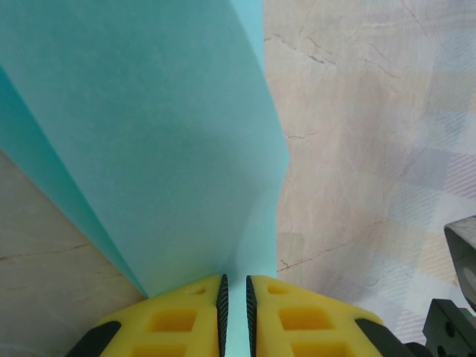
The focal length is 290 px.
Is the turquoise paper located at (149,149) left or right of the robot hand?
left
